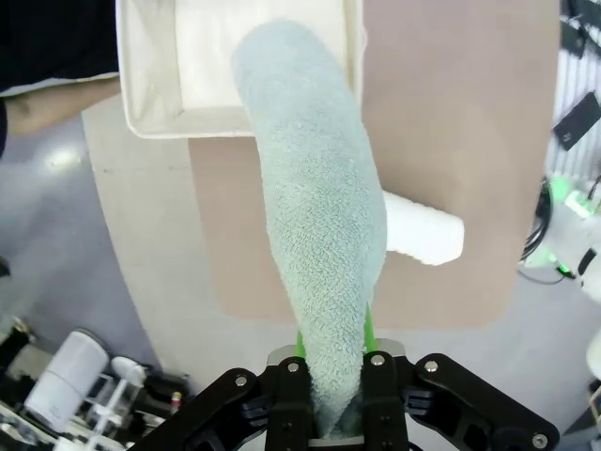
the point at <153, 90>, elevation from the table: 0.087 m
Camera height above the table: 0.500 m
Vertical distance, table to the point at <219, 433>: 0.458 m
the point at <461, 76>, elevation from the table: 0.000 m
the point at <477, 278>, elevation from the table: 0.000 m
